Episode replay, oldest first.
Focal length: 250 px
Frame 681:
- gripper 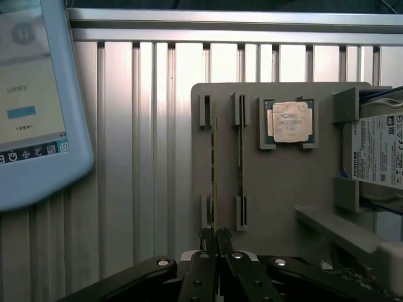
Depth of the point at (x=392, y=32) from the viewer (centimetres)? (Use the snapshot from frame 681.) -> 28.9 cm
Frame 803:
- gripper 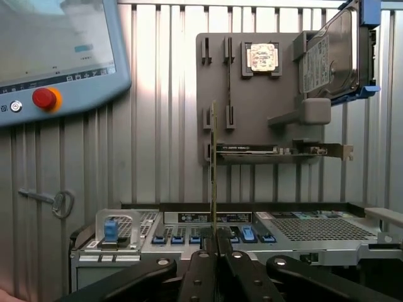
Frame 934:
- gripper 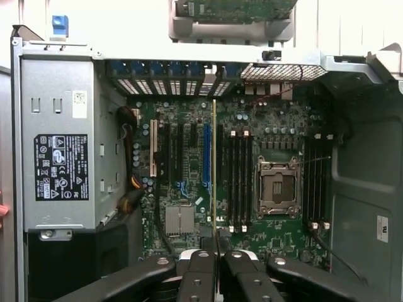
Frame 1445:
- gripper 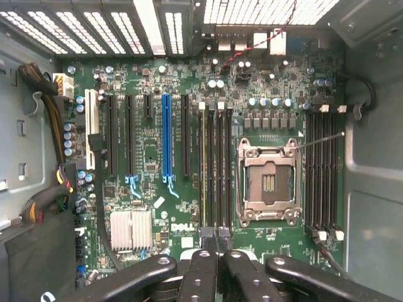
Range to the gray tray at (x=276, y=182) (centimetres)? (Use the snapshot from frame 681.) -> 28.1 cm
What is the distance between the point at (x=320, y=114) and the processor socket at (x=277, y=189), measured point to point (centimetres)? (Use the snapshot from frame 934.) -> 14.1 cm
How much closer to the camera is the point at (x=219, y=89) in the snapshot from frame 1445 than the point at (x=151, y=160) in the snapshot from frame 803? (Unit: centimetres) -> 13.0 cm
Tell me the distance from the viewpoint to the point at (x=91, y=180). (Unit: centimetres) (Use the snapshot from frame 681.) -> 28.0 cm
